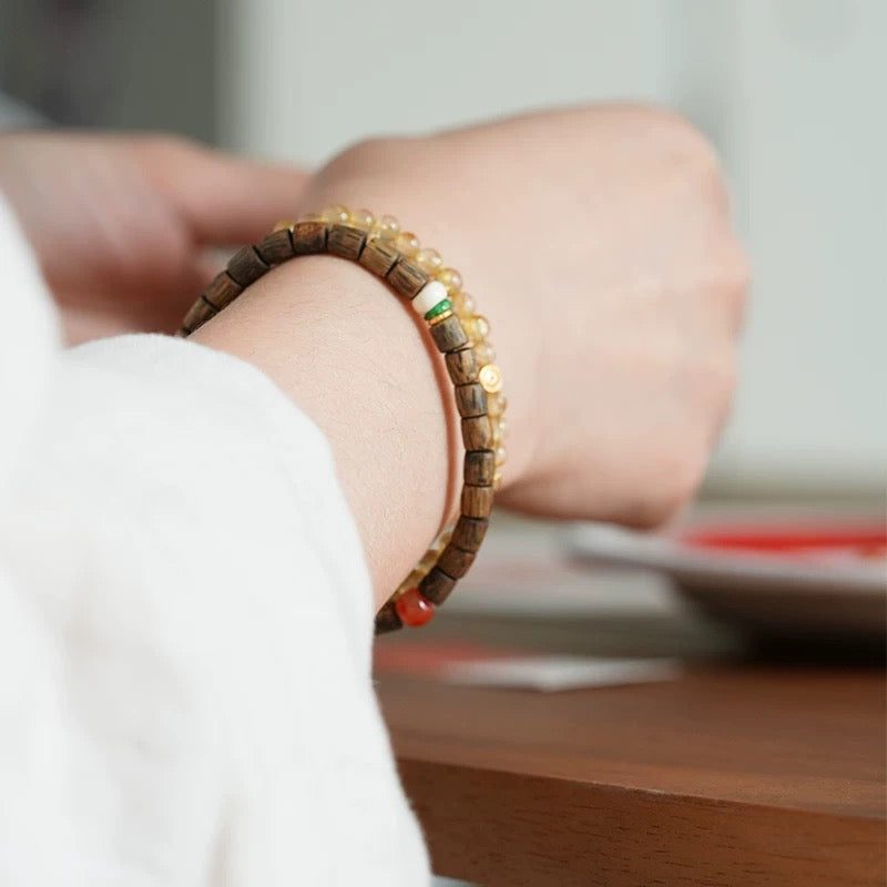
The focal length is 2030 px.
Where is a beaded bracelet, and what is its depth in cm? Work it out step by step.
Pixel: (447, 335)
Edges: (330, 208), (477, 551)
Apparent span = sqrt((477 - 330)^2 + (551 - 208)^2) = 373 px
Actual span: about 5.6 cm
Depth = focal length * actual span / apparent span = 2030 * 5.6 / 373 = 30.5 cm
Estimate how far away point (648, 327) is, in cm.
37.4
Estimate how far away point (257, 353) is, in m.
0.275
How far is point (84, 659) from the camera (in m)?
0.227
